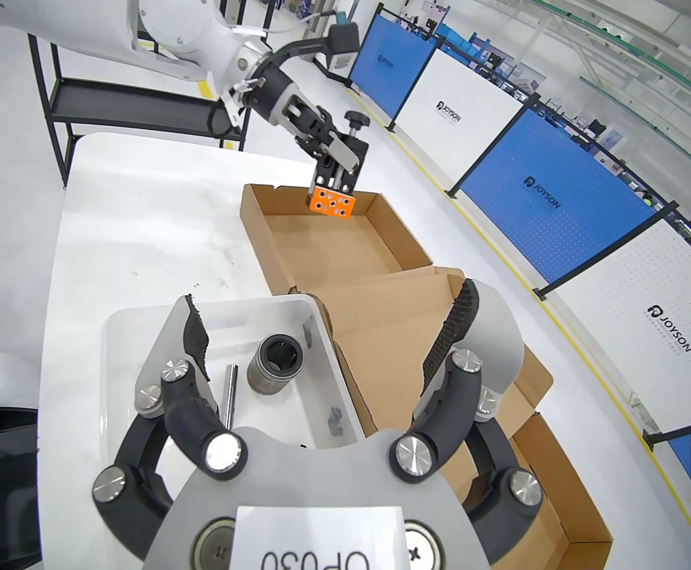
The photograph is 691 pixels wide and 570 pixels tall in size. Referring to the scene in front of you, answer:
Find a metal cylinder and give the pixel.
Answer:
[275,363]

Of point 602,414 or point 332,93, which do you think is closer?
point 602,414

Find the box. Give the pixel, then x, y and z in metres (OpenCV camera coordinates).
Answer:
[388,318], at (0.091, 0.057, 0.394)

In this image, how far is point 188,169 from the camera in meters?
0.487

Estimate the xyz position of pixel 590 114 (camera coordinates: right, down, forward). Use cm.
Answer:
(336.4, -213.9, 289.0)

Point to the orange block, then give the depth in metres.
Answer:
[333,203], 0.355 metres

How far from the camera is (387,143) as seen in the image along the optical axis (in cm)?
321.2

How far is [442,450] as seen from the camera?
62 mm

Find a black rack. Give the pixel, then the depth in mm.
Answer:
(130, 107), 1055 mm

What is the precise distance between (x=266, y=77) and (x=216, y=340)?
12.26 inches

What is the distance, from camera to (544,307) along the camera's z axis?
2381mm

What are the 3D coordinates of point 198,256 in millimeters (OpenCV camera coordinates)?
(-191, -37, 389)

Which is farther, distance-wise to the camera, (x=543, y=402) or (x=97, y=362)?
(x=543, y=402)

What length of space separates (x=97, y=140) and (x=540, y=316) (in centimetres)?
300.6

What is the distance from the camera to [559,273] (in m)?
2.415

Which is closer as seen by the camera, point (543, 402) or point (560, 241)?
point (543, 402)

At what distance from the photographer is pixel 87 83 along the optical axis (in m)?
1.037

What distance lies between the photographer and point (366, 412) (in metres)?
0.257

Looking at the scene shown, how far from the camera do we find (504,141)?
2.593m

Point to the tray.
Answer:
(161, 318)

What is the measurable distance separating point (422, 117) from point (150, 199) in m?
3.820

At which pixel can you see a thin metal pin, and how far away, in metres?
(230,394), 0.297 metres

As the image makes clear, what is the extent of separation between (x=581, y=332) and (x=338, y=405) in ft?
10.571
